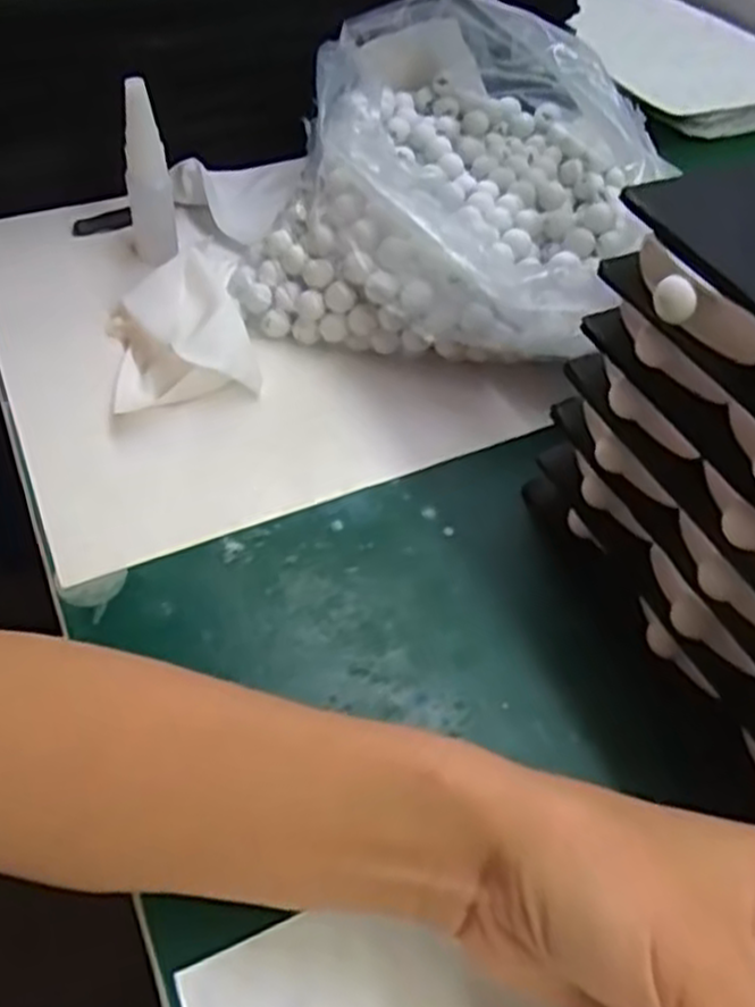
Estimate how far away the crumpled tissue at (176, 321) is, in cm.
45.5
